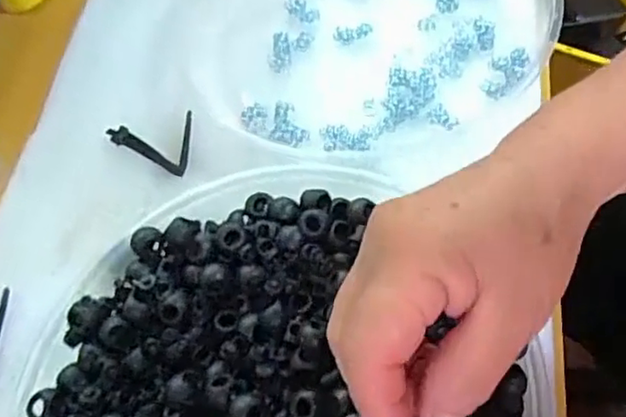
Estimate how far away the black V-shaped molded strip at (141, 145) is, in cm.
38.5
